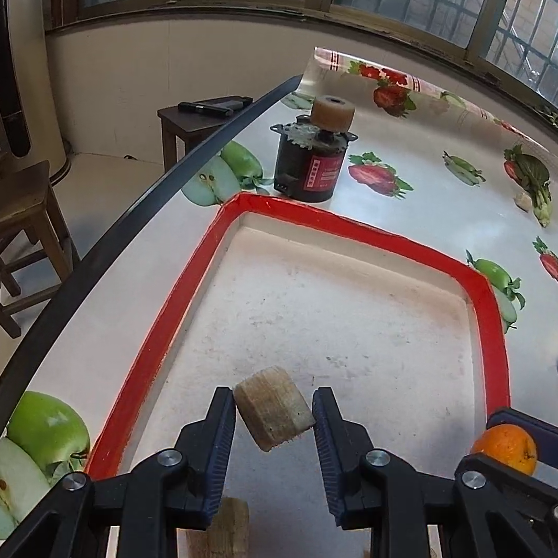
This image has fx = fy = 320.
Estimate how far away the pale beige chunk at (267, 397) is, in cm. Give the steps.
Real size: about 2.7 cm
Edges: (254, 373), (290, 439)
Size in the image = sqrt((290 - 254)^2 + (439 - 373)^2) = 75 px
Depth = focal length * real size / size in the image = 320 * 2.7 / 75 = 11.5 cm
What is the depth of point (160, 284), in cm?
18.4
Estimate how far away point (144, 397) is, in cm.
14.5
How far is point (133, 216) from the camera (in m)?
0.223
